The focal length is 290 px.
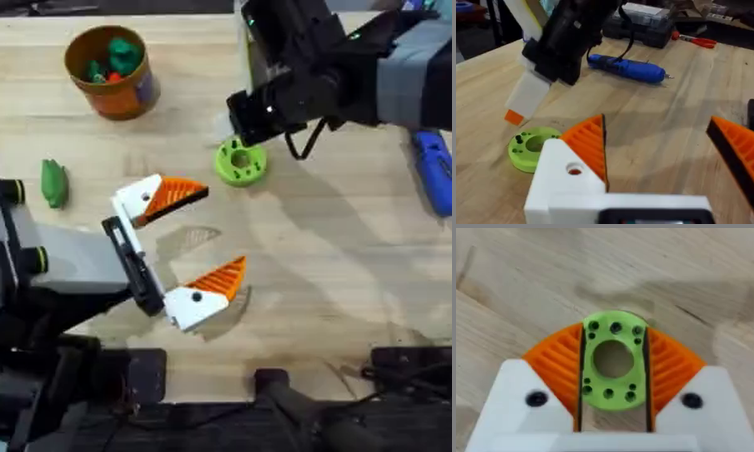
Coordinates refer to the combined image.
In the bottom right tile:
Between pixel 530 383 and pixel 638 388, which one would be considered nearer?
pixel 530 383

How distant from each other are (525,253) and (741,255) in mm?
203

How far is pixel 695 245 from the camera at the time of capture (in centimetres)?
26.3

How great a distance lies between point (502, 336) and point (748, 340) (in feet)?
0.752

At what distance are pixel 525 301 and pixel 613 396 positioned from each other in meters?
0.124

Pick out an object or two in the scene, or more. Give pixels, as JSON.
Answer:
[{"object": "ring", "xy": [615, 361]}]

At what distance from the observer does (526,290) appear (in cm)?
28.4

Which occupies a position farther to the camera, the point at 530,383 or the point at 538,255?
the point at 538,255

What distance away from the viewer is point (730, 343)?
262 mm

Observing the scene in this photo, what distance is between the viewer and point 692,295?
265 mm

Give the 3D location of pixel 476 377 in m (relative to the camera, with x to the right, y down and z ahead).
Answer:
(-0.127, 0.037, 0.293)

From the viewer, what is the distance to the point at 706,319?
0.866 feet

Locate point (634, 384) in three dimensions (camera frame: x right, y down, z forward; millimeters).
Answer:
(26, 38, 254)

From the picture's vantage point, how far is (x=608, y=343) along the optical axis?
0.273 metres

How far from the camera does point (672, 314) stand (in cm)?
26.7

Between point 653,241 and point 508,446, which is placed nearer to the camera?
point 508,446

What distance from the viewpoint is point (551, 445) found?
0.363 ft

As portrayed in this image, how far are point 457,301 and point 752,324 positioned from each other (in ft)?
0.922
